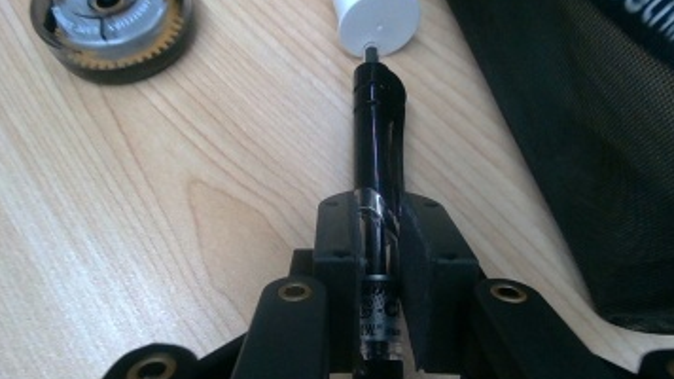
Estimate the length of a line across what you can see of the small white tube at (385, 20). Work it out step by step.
Real size ≈ 2.7 cm
Opposite edges: (337, 20), (419, 20)
Apparent size = 419 − 337 = 82 px
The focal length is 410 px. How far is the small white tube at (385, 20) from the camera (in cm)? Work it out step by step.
Depth = focal length × real size ÷ apparent size = 410 × 2.7 ÷ 82 = 13.5 cm
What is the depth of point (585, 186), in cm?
9.8
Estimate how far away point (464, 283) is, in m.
0.074
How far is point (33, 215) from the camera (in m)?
0.118
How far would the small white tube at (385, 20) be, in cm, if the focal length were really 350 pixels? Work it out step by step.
Depth = focal length × real size ÷ apparent size = 350 × 2.7 ÷ 82 = 11.5 cm
